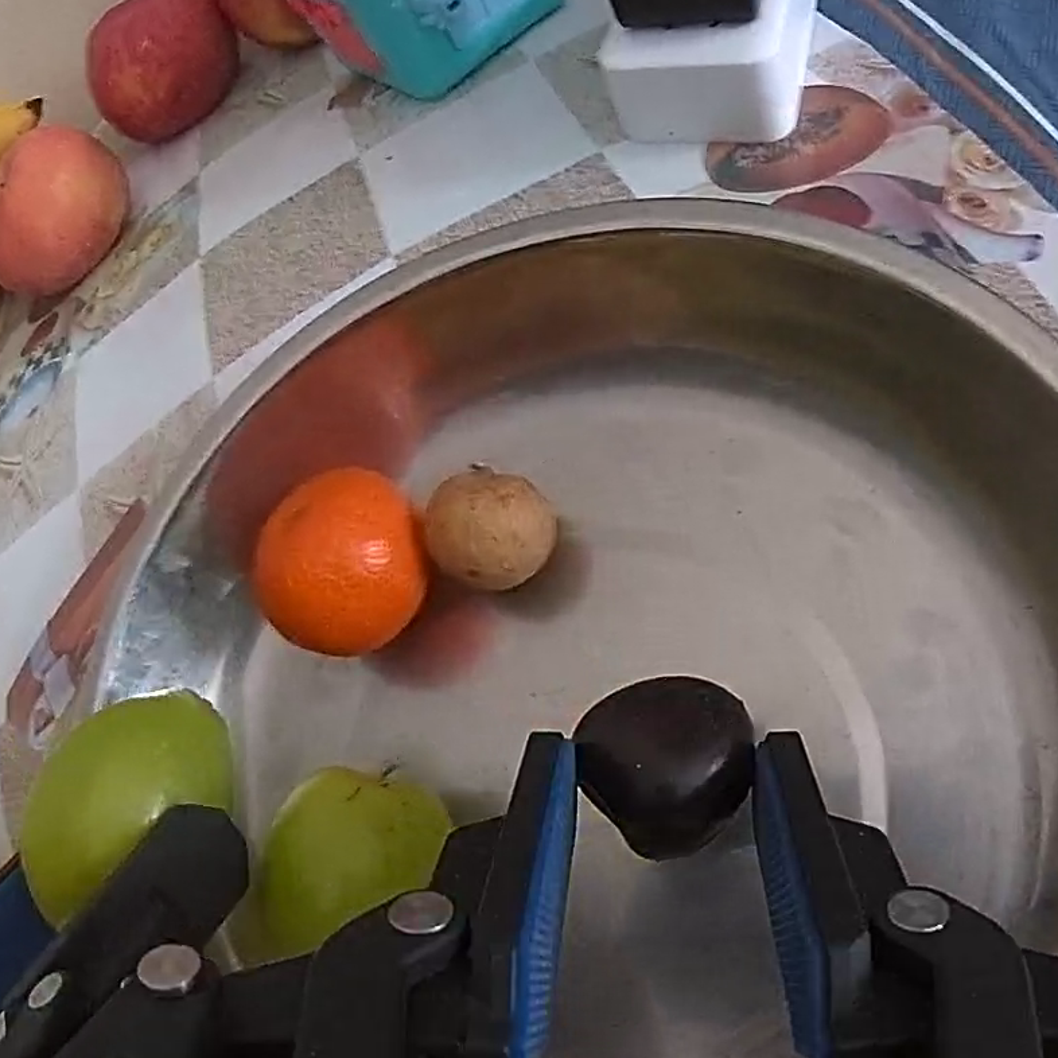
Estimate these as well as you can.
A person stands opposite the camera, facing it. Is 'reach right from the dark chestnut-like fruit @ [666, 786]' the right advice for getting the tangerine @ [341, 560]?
yes
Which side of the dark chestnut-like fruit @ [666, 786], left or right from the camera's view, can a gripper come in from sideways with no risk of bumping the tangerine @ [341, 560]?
right
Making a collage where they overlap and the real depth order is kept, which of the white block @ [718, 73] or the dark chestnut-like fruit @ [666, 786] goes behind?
the white block
